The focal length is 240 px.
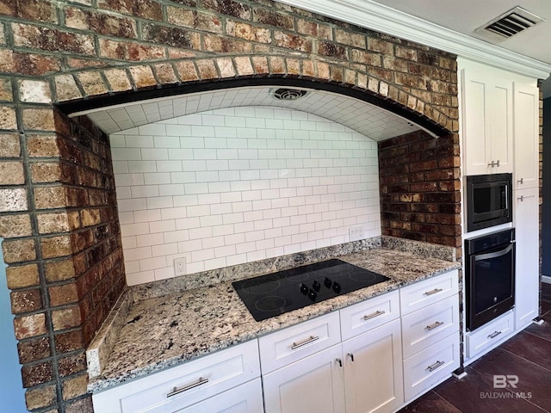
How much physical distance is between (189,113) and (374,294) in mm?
1562

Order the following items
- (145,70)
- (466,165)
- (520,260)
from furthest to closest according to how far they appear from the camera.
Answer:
(520,260) > (466,165) > (145,70)

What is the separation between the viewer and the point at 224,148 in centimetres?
165

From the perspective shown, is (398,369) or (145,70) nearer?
(145,70)

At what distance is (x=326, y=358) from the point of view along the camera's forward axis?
126 cm

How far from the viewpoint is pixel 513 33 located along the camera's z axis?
1.63m

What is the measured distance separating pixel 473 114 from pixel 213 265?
7.15ft

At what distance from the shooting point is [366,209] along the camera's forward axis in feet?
7.35

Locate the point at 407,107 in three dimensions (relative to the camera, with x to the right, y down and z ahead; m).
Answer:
(0.82, -0.61, 1.48)

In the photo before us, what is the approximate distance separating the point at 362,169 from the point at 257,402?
188cm

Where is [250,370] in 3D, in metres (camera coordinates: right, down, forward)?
(-0.11, 0.74, 1.08)

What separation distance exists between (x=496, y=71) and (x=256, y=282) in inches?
97.3

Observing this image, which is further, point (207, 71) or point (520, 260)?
point (520, 260)

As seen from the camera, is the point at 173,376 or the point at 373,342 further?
the point at 373,342

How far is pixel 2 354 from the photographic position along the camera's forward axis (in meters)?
0.78

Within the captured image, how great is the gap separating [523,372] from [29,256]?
3073 millimetres

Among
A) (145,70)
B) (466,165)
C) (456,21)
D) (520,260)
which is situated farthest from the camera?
(520,260)

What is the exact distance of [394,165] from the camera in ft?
6.97

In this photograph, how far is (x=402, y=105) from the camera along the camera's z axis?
1.46m

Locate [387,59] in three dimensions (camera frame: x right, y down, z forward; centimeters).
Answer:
(66, -87, 142)

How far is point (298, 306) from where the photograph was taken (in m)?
1.24

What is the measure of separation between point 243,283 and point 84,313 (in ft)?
2.93

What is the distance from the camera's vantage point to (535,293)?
2346 millimetres
